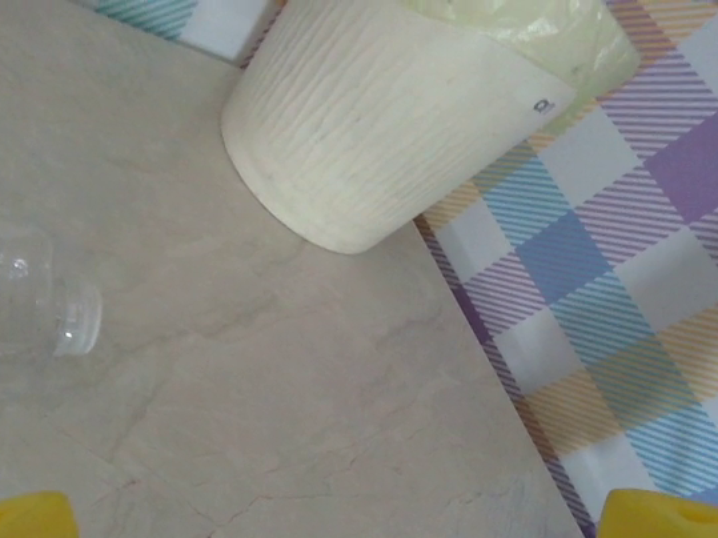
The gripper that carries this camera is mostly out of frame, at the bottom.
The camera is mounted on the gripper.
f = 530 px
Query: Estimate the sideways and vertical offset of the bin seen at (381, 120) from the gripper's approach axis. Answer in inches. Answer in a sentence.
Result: Aligning the claw with the bin seen at (381, 120) in the gripper's own frame takes 1.6 in to the right and 1.3 in up.
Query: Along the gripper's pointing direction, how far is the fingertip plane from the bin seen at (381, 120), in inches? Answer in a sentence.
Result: Depth-wise, along the approach, the bin seen at (381, 120) lies in front of the fingers by 15.0 in.
